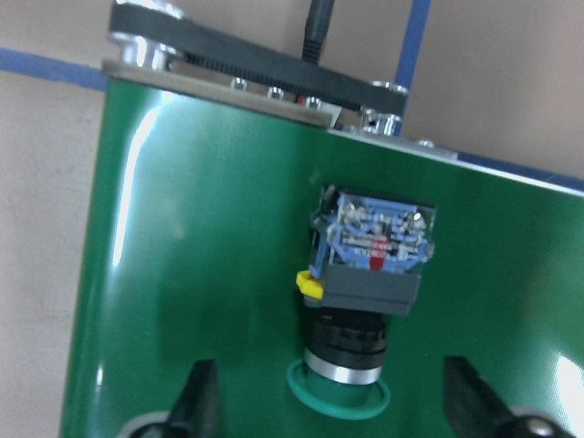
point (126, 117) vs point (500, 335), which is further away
Point (500, 335) is the more distant one.
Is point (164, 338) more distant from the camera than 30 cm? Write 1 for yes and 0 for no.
0
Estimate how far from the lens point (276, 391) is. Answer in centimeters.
Roughly 17.2 cm.
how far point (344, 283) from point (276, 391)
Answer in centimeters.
That's roughly 5.8 cm.
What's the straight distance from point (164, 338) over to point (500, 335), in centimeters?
Roughly 14.2 cm.
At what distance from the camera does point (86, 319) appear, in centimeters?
It's roughly 15.5 cm from the lens.
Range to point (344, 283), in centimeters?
15.1 cm.
